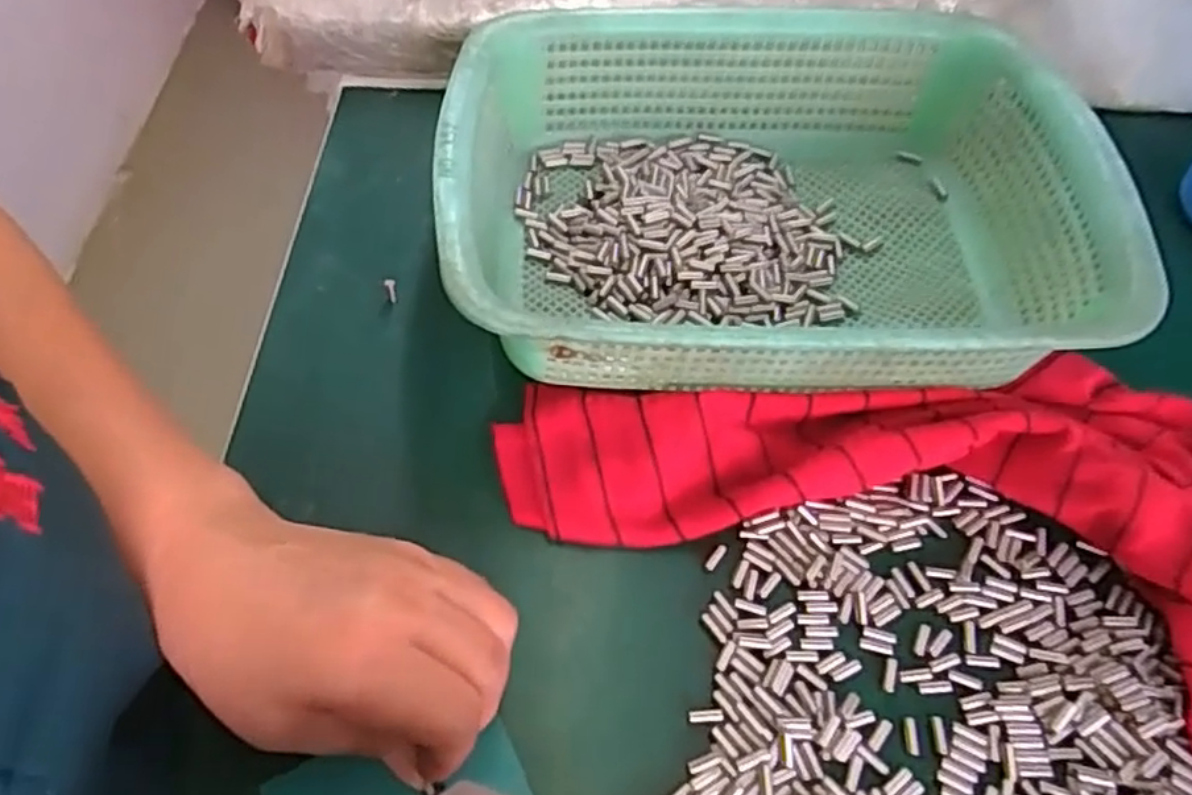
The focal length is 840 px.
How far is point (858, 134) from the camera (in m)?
0.368
